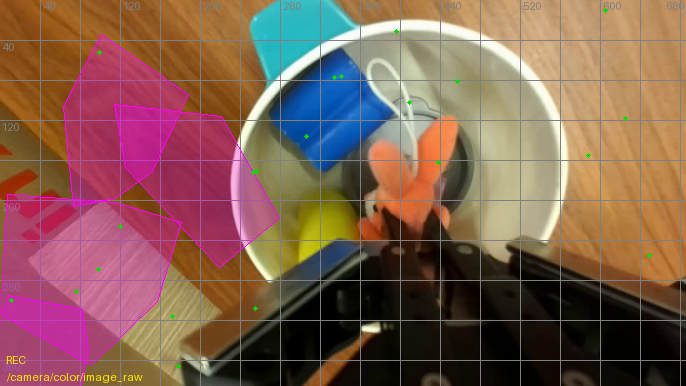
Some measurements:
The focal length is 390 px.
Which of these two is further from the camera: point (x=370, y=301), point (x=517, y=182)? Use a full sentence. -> Of the pair point (x=370, y=301) and point (x=517, y=182), the one farther out is point (x=517, y=182).
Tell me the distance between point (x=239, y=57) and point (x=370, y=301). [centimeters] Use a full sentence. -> The straight-line distance between point (x=239, y=57) and point (x=370, y=301) is 13.0 centimeters.
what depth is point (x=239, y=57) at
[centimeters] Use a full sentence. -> Along the camera's viewing axis, point (x=239, y=57) is 18.6 centimeters out.
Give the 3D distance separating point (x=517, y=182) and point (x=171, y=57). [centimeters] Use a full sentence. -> The direct distance between point (x=517, y=182) and point (x=171, y=57) works out to 16.9 centimeters.
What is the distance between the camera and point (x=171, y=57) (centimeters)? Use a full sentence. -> Point (x=171, y=57) lies at roughly 18.5 centimeters from the camera.
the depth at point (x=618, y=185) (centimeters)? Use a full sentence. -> The z-distance from the camera to point (x=618, y=185) is 21.9 centimeters.
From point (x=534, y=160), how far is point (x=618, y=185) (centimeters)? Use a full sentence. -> Measured in 3D, the distance from point (x=534, y=160) to point (x=618, y=185) is 9.5 centimeters.
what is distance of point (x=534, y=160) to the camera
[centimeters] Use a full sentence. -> In camera coordinates, point (x=534, y=160) has a depth of 16.1 centimeters.
